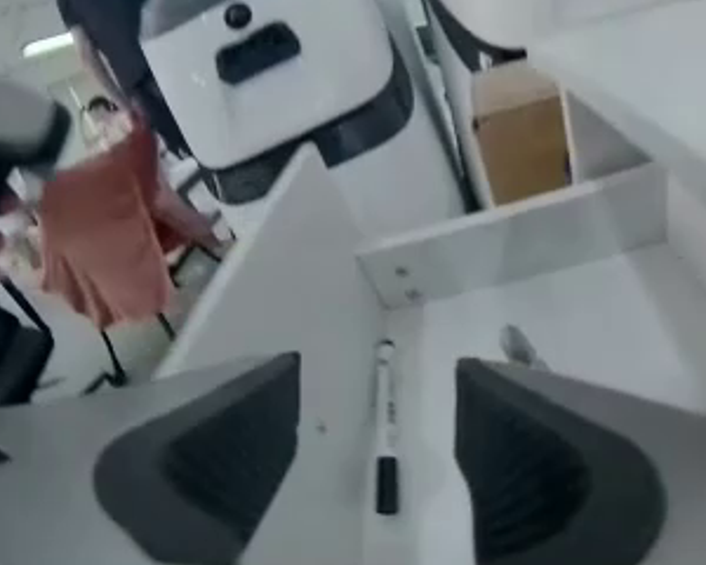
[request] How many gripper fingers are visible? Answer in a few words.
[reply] Two gripper fingers.
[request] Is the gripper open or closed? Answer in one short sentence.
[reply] The gripper is open.
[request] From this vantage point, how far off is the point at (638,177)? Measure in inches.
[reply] around 9.1 inches
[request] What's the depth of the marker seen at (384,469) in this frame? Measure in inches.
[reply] around 10.0 inches
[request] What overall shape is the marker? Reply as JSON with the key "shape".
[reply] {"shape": "cylinder"}
